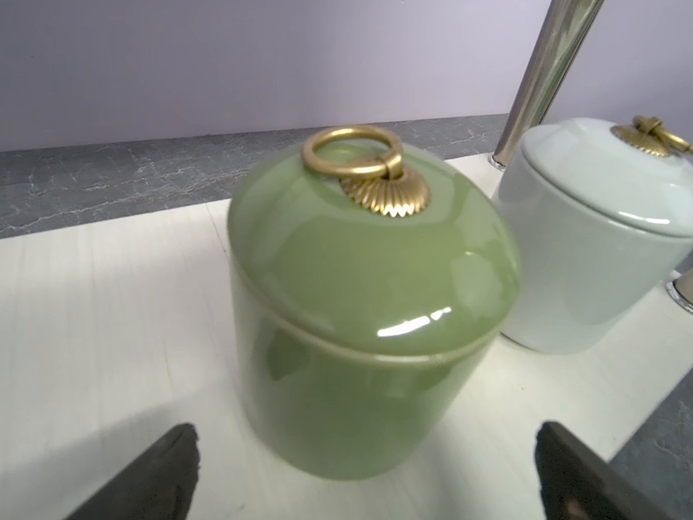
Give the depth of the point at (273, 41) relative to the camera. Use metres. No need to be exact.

Approximately 0.37 m.

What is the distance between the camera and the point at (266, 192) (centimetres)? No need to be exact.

Approximately 7 cm.

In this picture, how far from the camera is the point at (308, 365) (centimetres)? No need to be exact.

Approximately 7 cm.

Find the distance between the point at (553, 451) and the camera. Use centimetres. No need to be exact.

Approximately 8 cm.

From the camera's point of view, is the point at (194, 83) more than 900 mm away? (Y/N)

N.

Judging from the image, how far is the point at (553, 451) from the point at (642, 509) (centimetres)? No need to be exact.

Approximately 2 cm.

